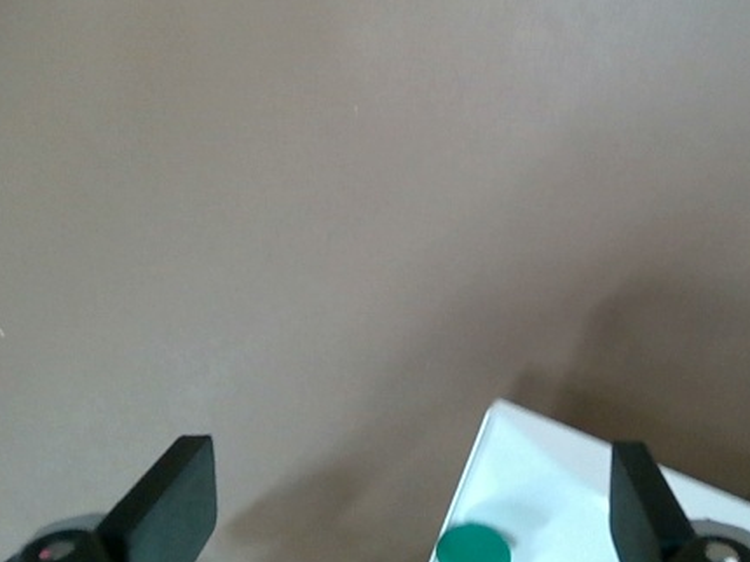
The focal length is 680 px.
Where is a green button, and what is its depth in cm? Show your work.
Position in the image: (471, 550)
Endpoints: (436, 554), (510, 554)
Apparent span = 510 - 436 = 74 px
True span ≈ 3.8 cm
Depth = focal length × true span / apparent span = 680 × 3.8 / 74 = 34.9 cm
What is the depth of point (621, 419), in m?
0.42
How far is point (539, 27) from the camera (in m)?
0.39
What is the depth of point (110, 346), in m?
0.48
